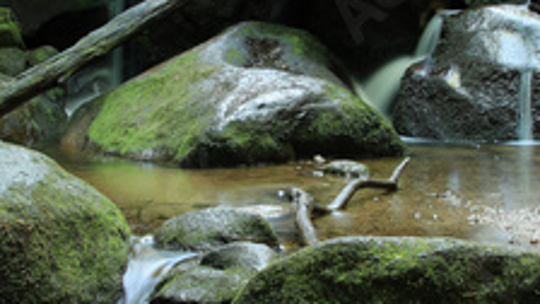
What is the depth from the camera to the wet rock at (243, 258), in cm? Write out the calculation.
Edge pixels: (203, 254), (275, 257)
Physical span parallel to the image plane: about 32.5 cm
Apparent span = sqrt((275 - 203)^2 + (257 - 254)^2) = 72 px
Focal length: about 700 px
Depth = focal length * physical span / apparent span = 700 * 32.5 / 72 = 316.0 cm
